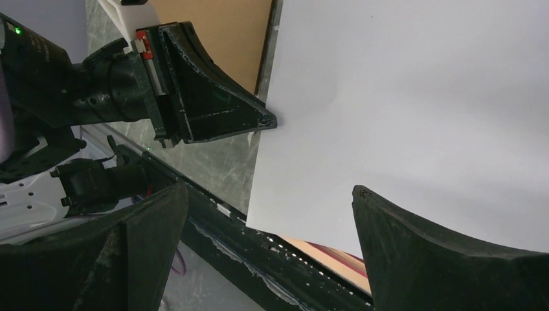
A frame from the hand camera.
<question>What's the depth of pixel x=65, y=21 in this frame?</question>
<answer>0.592 m</answer>
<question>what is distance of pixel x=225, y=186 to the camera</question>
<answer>0.427 m</answer>
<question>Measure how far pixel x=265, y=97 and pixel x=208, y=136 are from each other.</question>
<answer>0.121 m</answer>
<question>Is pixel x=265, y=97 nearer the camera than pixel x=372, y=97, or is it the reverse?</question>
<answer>pixel x=372, y=97</answer>
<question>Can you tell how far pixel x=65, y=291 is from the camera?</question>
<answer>0.065 m</answer>
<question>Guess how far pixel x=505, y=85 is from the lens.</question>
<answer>0.216 m</answer>
